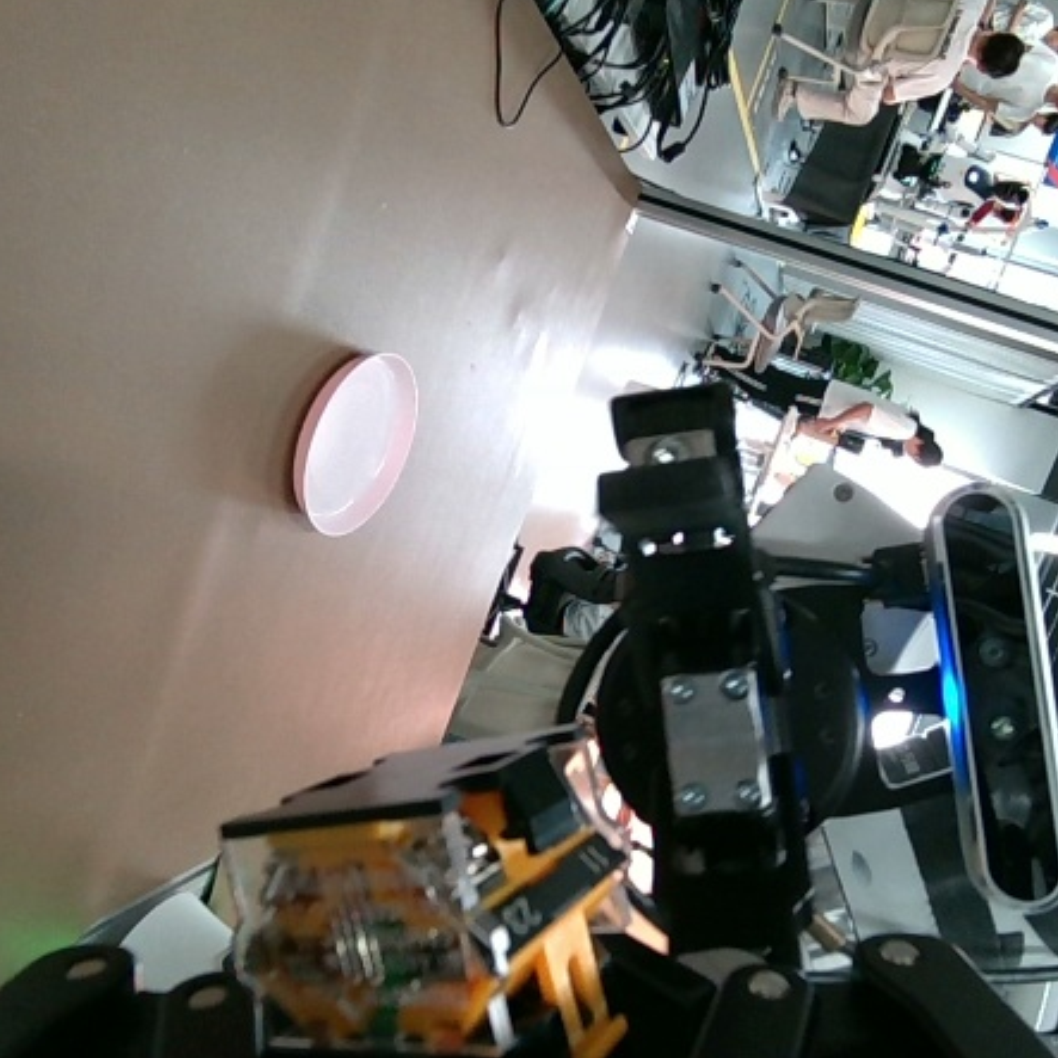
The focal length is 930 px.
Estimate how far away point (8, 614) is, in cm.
57.8
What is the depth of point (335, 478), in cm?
88.5
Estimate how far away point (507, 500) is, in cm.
139.5
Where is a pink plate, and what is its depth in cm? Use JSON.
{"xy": [361, 421], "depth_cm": 88.6}
